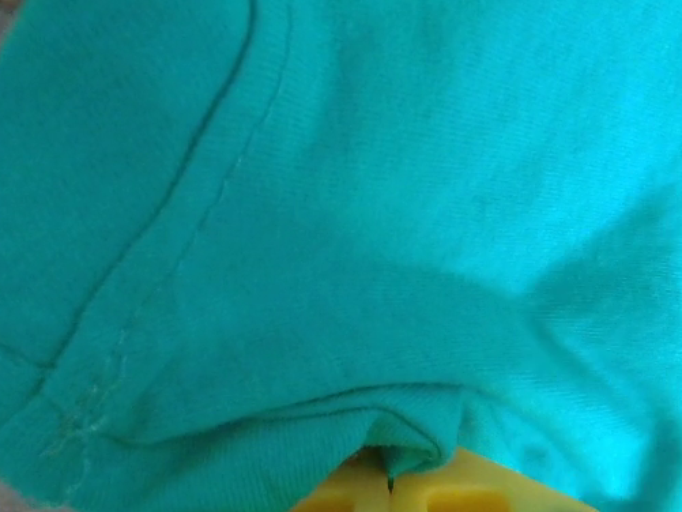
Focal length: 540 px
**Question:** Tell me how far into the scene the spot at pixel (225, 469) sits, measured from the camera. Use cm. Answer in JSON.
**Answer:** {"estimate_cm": 6.1}

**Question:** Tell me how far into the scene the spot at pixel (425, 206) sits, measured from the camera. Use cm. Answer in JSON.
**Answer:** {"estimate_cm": 7.1}

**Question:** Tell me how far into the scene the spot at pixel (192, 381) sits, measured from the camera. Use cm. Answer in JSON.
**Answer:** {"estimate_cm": 6.4}

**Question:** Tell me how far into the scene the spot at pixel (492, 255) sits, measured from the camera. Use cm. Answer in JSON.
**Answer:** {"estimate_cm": 7.8}

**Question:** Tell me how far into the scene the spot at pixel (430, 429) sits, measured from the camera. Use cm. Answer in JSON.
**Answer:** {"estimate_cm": 6.8}

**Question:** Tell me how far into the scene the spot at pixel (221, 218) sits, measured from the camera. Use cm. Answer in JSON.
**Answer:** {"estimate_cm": 6.3}

